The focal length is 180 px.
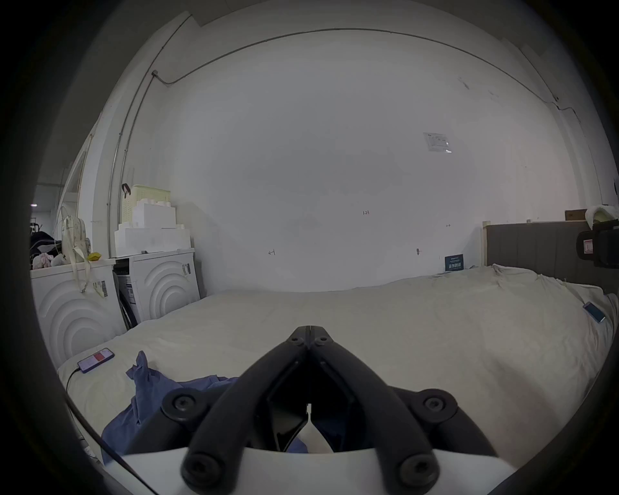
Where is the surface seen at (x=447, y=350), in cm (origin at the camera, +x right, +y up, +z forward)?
(36.2, -26.8, 34.0)

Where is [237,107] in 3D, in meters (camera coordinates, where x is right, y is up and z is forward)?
(-0.632, 1.221, 1.196)

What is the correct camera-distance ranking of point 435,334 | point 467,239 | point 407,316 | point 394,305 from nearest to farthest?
point 435,334 < point 407,316 < point 394,305 < point 467,239

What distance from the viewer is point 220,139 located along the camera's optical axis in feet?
4.03

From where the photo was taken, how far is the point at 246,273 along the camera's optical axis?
1250mm

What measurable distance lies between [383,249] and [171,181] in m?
1.89

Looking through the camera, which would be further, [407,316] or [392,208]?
[392,208]

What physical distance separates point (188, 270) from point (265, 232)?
627 mm

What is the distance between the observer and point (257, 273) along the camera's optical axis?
1239mm

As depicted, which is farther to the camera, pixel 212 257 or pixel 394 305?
pixel 212 257

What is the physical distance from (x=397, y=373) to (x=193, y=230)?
1574 mm

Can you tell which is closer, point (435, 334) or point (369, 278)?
point (435, 334)

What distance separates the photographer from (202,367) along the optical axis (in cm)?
37.2

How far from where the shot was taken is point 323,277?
1.18 metres

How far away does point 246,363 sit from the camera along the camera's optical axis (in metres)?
0.41

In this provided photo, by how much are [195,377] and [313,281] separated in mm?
922

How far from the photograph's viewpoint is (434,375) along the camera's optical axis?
27.8cm

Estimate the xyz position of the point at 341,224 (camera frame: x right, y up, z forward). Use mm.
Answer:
(198, 149, 1145)

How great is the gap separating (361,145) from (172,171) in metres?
1.66

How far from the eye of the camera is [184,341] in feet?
1.62

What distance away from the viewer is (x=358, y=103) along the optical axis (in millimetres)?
1065

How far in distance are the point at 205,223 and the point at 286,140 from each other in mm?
881

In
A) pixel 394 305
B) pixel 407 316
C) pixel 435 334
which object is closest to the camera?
pixel 435 334
